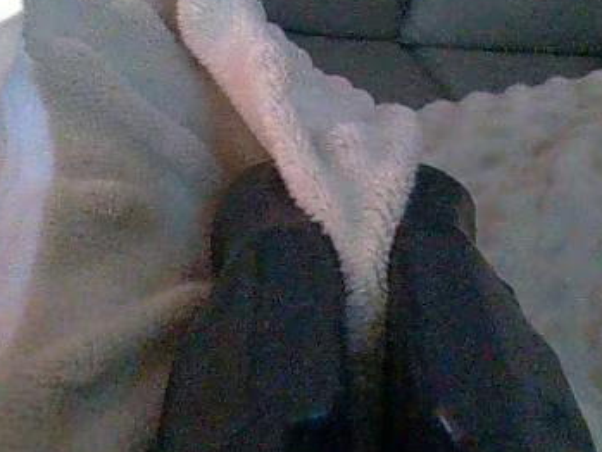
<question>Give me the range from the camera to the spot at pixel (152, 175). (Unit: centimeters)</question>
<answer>9.6</answer>
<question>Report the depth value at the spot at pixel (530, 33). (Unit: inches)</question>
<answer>33.4</answer>
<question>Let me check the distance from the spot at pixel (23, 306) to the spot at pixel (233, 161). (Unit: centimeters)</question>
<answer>3.9</answer>
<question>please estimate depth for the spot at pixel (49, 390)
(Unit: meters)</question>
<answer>0.069</answer>
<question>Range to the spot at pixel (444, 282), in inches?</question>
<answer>2.7</answer>
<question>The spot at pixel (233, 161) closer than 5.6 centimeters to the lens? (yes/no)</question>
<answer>No.</answer>
